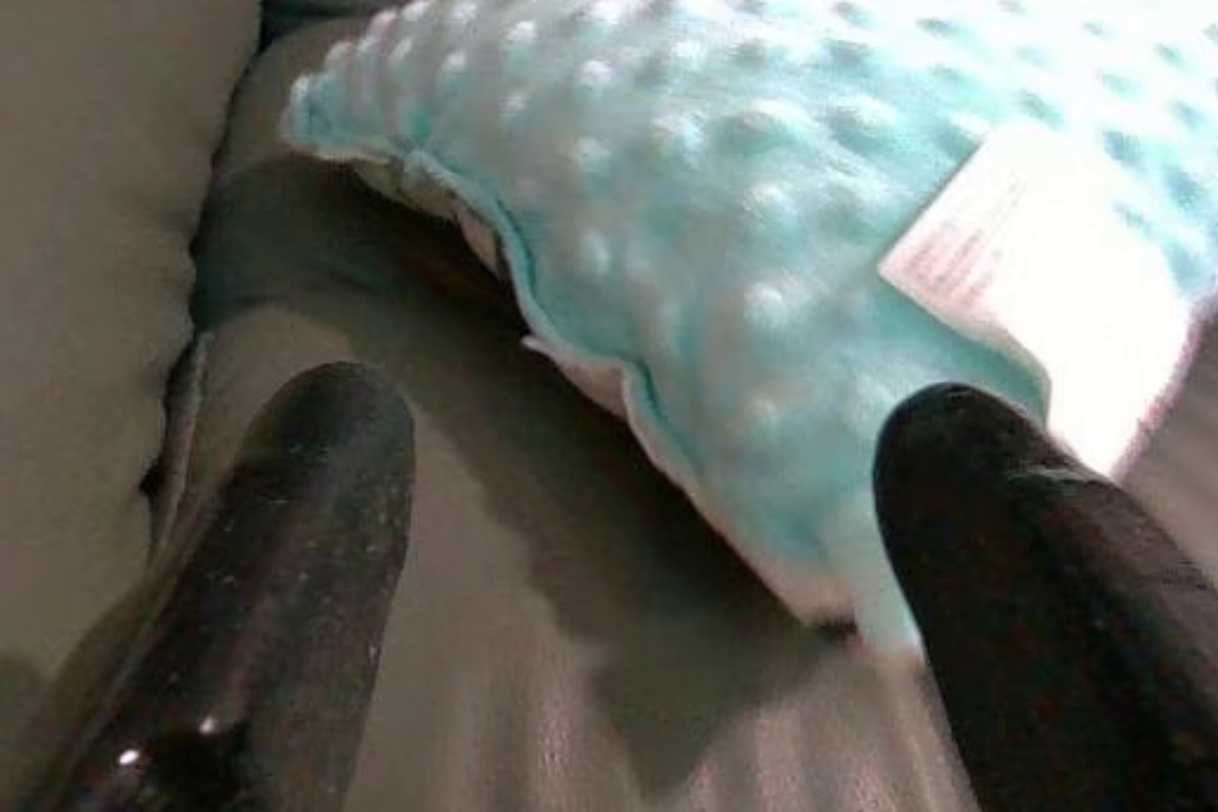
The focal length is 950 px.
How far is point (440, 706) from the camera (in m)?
0.176
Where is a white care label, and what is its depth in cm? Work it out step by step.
Pixel: (1023, 256)
Opposite edges: (955, 178), (1174, 383)
Apparent size = √((1174 − 955)² + (383 − 178)²) = 300 px
Physical size ≈ 5.9 cm
Distance from the camera = focal length × physical size ÷ apparent size = 950 × 5.9 ÷ 300 = 18.7 cm
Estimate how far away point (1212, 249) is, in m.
0.217
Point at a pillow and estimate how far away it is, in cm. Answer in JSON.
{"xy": [702, 114], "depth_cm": 20.3}
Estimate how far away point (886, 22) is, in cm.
22.3
